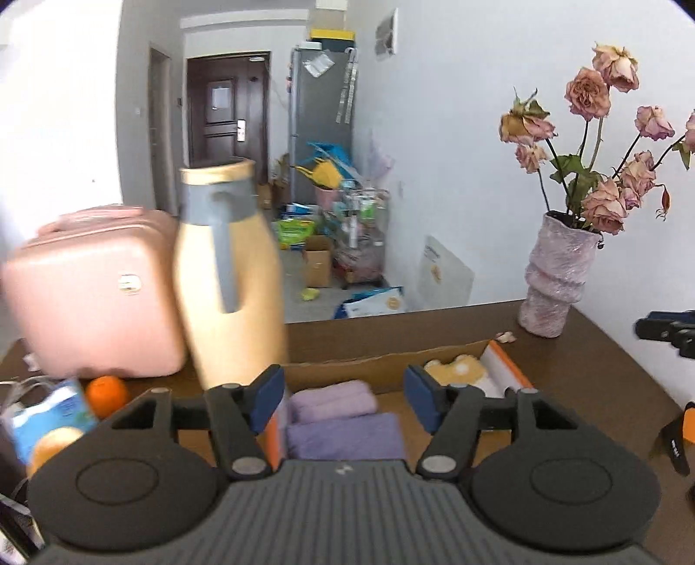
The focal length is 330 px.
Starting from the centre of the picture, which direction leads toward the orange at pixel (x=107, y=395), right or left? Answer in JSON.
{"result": "left"}
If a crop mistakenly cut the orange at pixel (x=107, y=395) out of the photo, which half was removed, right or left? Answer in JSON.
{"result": "left"}
